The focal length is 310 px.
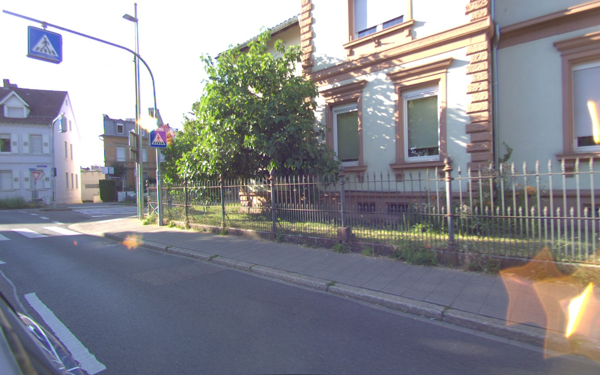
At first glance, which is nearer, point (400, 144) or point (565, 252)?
point (565, 252)

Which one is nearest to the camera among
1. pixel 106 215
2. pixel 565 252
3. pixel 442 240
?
pixel 565 252

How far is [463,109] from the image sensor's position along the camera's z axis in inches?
304

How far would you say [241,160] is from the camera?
9.42 m

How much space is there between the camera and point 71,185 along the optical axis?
39.4m

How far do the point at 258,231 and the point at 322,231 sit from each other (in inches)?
66.4

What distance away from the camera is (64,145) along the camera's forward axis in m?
37.4

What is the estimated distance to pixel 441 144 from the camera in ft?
27.1

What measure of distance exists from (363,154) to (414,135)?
1.53 meters

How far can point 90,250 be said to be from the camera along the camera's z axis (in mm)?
8357

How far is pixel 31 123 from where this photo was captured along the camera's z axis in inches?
1259

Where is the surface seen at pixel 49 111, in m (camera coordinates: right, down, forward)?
(-27.25, -8.13, 34.59)

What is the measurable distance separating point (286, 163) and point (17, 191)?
1413 inches

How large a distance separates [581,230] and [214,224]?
9069mm

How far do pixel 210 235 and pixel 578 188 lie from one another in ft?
30.2

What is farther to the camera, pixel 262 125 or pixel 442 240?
pixel 262 125

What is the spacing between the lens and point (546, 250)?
16.2ft

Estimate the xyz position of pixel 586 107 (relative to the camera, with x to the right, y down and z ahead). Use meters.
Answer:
(6.53, -1.73, 6.99)

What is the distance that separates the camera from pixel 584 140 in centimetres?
711

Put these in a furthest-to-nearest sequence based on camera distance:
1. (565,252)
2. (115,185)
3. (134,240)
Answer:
(115,185)
(134,240)
(565,252)

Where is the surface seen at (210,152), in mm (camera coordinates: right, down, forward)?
(-2544, -992, 9360)

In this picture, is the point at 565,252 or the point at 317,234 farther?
the point at 317,234

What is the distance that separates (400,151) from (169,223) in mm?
8087
